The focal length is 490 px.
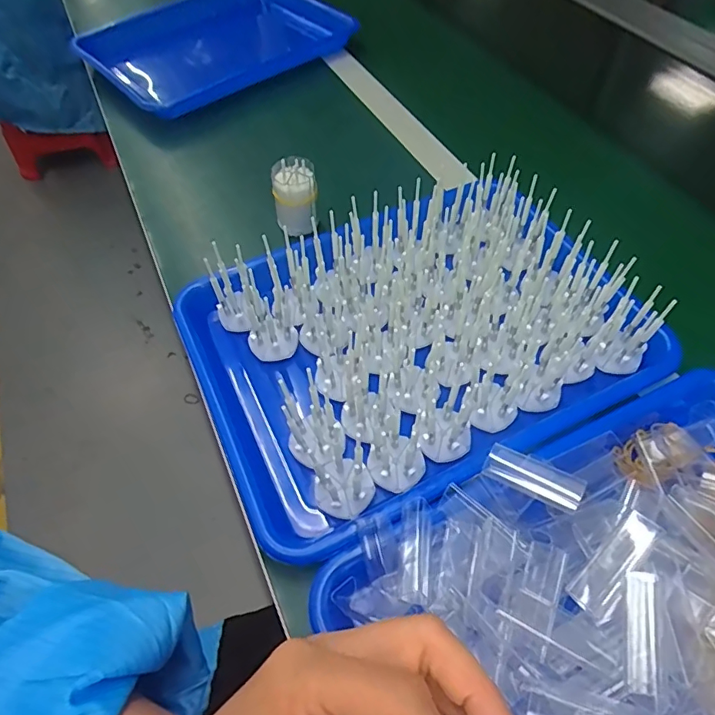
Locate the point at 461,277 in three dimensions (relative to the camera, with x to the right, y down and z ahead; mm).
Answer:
(90, -68, 425)

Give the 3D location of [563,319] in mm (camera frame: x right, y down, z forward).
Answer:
(162, -30, 389)

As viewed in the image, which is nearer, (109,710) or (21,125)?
(109,710)

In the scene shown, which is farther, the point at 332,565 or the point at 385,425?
the point at 385,425

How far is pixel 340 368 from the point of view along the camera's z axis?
38.6cm

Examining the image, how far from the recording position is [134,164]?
592 millimetres

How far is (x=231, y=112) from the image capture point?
0.617 meters

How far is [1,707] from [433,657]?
18.6cm

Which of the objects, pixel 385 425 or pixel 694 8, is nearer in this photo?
pixel 385 425

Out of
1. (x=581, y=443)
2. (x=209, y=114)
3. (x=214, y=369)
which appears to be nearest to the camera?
(x=581, y=443)

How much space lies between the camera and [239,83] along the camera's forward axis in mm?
642

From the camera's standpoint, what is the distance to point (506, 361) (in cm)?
37.1

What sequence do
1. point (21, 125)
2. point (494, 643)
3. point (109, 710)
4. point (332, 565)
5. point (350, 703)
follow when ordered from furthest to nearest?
1. point (21, 125)
2. point (332, 565)
3. point (494, 643)
4. point (109, 710)
5. point (350, 703)

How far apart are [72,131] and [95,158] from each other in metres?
0.139

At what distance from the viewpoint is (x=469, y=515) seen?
0.977 ft

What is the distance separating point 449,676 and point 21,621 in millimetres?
218

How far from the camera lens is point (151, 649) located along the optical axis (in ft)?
0.764

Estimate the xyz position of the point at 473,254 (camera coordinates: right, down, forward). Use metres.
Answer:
(0.099, -0.088, 0.420)

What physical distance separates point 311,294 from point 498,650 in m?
0.281

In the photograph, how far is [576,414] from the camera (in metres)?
0.336

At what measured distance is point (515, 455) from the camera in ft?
0.962

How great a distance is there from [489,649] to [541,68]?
3.796 feet

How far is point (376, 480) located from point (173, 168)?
0.449m
